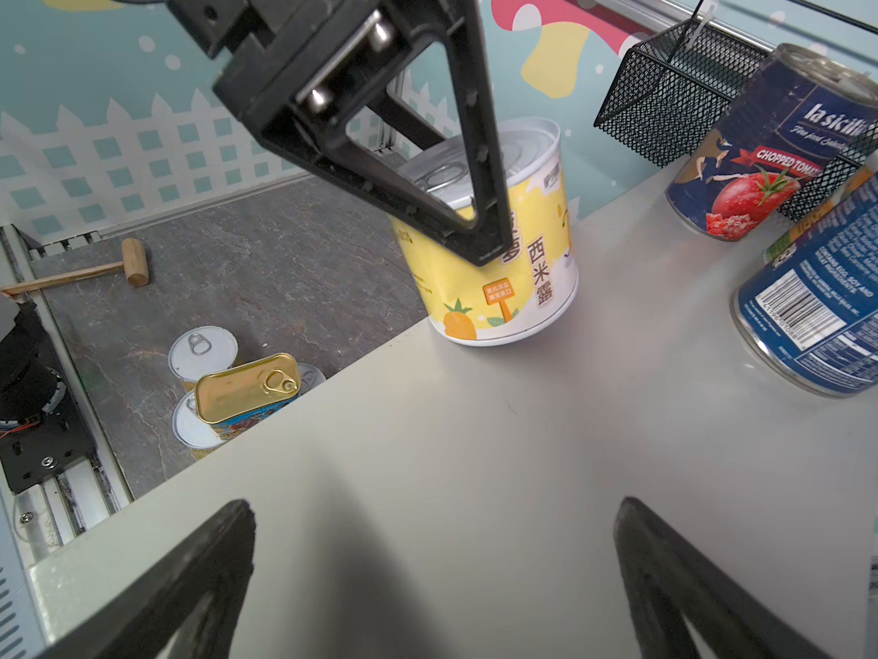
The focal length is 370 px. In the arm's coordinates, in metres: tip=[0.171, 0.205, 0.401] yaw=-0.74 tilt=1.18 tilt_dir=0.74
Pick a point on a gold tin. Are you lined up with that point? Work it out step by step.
Gold tin: pixel (243, 394)
Where the gripper would land, going straight down: (402, 557)
Gap right in the picture ≈ -0.138 m
Gap up in the picture ≈ 0.169 m
Picture right, in the arm's axes = (cos(yaw), sin(yaw)) = (cos(-0.74), sin(-0.74)) = (0.738, -0.674)
Picture up, in the arm's axes = (-sin(yaw), cos(yaw)) = (0.674, 0.738)
Move = gap right × picture right + gap up × picture up = -0.138 × (0.738, -0.674) + 0.169 × (0.674, 0.738) = (0.012, 0.218) m
New position = tip + move = (0.171, 0.205) + (0.012, 0.218) = (0.183, 0.423) m
Distance to move = √(0.012² + 0.218²) = 0.218 m
Lined up (within 0.02 m)? 0.218 ≥ 0.02, so no
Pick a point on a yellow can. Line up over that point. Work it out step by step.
Yellow can: pixel (488, 305)
Where the gripper would land, going straight down: (402, 557)
Gap right in the picture ≈ 0.024 m
Gap up in the picture ≈ 0.076 m
Picture right, in the arm's axes = (cos(yaw), sin(yaw)) = (cos(-0.74), sin(-0.74)) = (0.738, -0.674)
Picture up, in the arm's axes = (-sin(yaw), cos(yaw)) = (0.674, 0.738)
Move = gap right × picture right + gap up × picture up = 0.024 × (0.738, -0.674) + 0.076 × (0.674, 0.738) = (0.069, 0.040) m
New position = tip + move = (0.171, 0.205) + (0.069, 0.040) = (0.240, 0.245) m
Distance to move = √(0.069² + 0.040²) = 0.080 m
Lined up before moving (within 0.02 m)? 0.080 ≥ 0.02, so no
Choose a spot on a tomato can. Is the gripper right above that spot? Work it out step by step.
Tomato can: pixel (806, 104)
Where the gripper would land, going straight down: (402, 557)
Gap right in the picture ≈ 0.227 m
Gap up in the picture ≈ 0.218 m
Picture right, in the arm's axes = (cos(yaw), sin(yaw)) = (cos(-0.74), sin(-0.74)) = (0.738, -0.674)
Picture up, in the arm's axes = (-sin(yaw), cos(yaw)) = (0.674, 0.738)
Move = gap right × picture right + gap up × picture up = 0.227 × (0.738, -0.674) + 0.218 × (0.674, 0.738) = (0.314, 0.008) m
New position = tip + move = (0.171, 0.205) + (0.314, 0.008) = (0.485, 0.213) m
Distance to move = √(0.314² + 0.008²) = 0.314 m
Lined up (within 0.02 m)? 0.314 ≥ 0.02, so no
